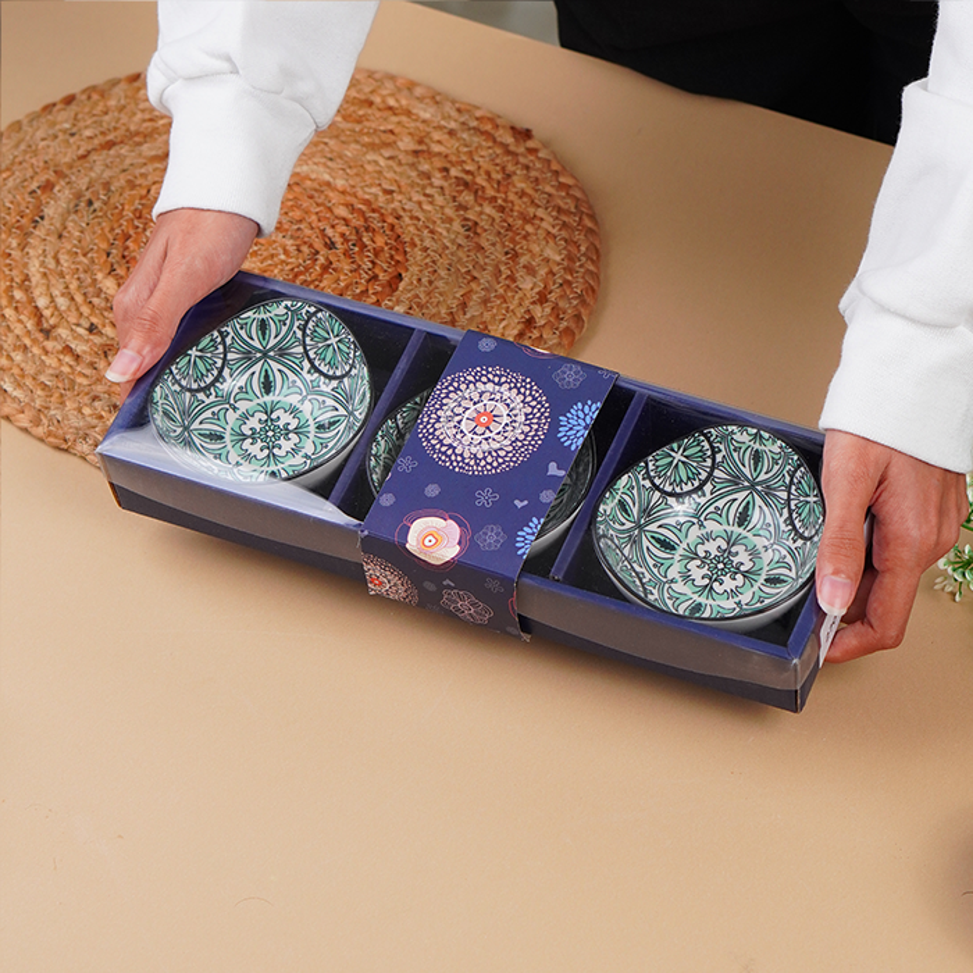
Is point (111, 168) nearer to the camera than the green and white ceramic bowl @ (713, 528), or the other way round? The green and white ceramic bowl @ (713, 528).
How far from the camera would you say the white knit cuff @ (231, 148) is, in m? 0.903 metres.
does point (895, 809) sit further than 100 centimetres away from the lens No.
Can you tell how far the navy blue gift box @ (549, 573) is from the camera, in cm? 79.7 centimetres.
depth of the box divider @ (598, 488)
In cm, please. 82.1 centimetres.
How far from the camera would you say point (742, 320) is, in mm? 1006 millimetres.
